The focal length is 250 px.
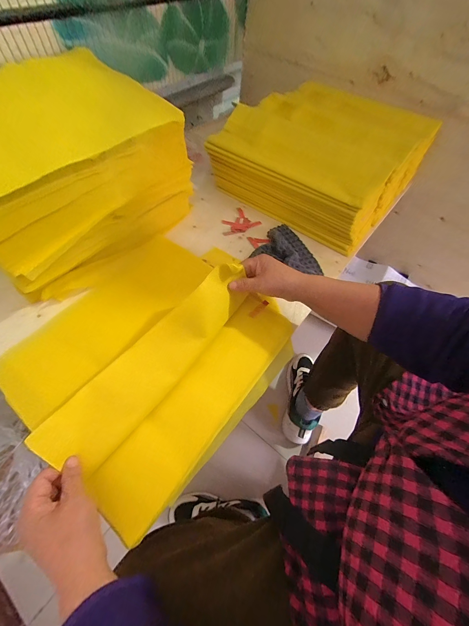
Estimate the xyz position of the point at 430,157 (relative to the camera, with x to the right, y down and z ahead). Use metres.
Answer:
(0.527, -0.419, 0.686)

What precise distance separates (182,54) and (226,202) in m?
0.432

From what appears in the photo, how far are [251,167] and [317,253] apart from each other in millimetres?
227

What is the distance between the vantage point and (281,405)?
0.791m

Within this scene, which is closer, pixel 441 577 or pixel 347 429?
pixel 441 577

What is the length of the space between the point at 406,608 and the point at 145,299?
17.25 inches

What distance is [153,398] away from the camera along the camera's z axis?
0.357 metres

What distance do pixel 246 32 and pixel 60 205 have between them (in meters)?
0.840

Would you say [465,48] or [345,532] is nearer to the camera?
[345,532]

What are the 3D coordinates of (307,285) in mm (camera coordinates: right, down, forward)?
(109, -40, 378)

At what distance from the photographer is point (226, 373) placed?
1.310ft

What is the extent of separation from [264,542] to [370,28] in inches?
40.62

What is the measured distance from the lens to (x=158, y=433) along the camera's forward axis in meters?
0.347

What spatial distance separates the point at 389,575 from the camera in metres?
0.174

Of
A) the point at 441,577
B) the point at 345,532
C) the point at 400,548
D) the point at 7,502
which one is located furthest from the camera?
the point at 7,502

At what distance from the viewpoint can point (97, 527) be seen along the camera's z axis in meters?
0.262

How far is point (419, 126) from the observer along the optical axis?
63.6 cm

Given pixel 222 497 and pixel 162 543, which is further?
pixel 222 497

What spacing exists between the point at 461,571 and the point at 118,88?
659 mm

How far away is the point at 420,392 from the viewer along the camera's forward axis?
40.7 cm

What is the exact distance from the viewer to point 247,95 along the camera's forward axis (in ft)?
3.030

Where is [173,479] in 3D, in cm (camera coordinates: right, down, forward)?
(-7.8, 21.3, 32.6)

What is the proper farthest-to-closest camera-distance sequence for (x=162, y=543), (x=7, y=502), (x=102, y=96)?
(x=7, y=502) > (x=102, y=96) > (x=162, y=543)
